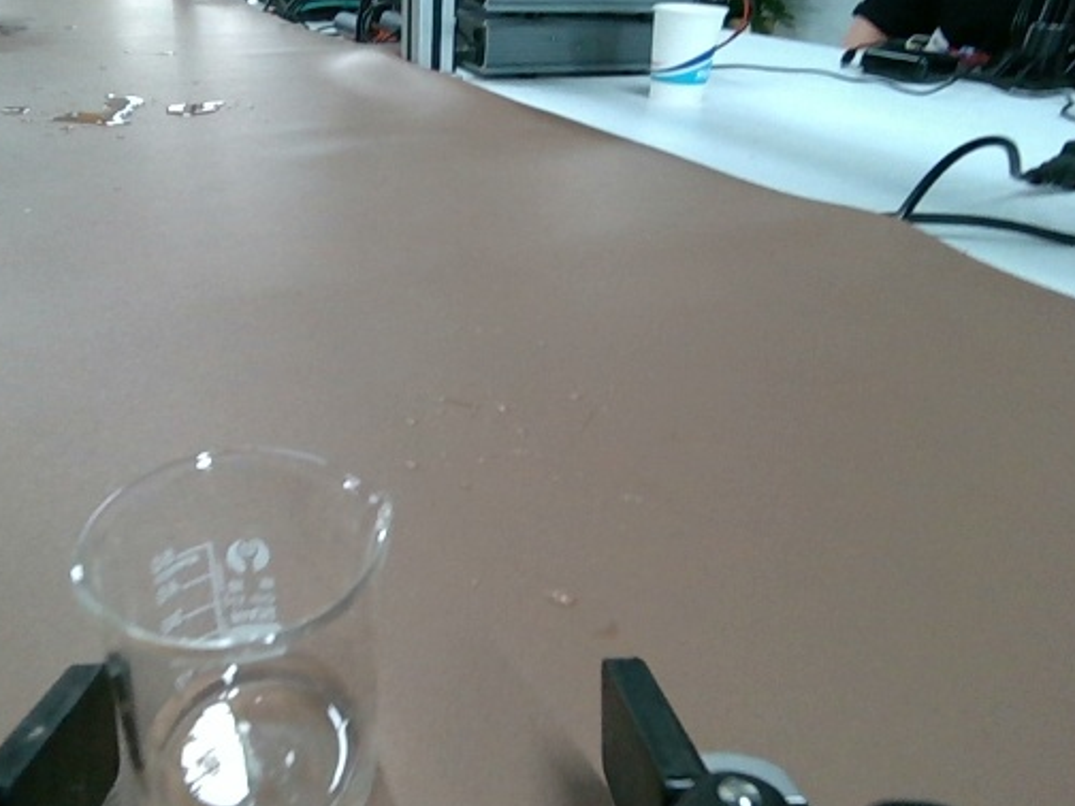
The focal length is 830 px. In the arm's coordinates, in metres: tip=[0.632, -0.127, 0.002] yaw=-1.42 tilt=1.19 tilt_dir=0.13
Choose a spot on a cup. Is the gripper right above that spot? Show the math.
Cup: pixel (225, 570)
Spot straight below the gripper: (362, 711)
Gap right in the picture ≈ -0.031 m
Gap up in the picture ≈ 0.023 m
Picture right, in the arm's axes = (cos(yaw), sin(yaw)) = (cos(-1.42), sin(-1.42)) = (0.150, -0.989)
Picture up, in the arm's axes = (-sin(yaw), cos(yaw)) = (0.989, 0.150)
Move = gap right × picture right + gap up × picture up = -0.031 × (0.150, -0.989) + 0.023 × (0.989, 0.150) = (0.018, 0.034) m
Target = tip + move = (0.632, -0.127) + (0.018, 0.034) = (0.650, -0.093) m
Distance to move = √(0.018² + 0.034²) = 0.038 m
Lined up (within 0.02 m)? 0.038 ≥ 0.02, so no
